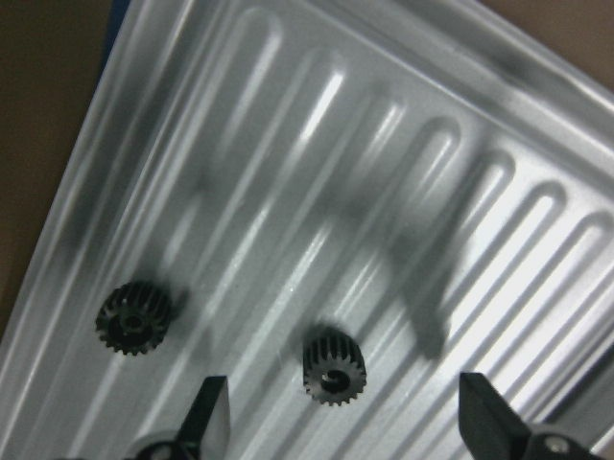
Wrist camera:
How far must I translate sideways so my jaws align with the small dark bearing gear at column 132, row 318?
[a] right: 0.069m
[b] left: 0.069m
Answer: b
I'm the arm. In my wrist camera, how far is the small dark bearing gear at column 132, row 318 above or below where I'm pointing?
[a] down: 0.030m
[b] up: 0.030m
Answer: b
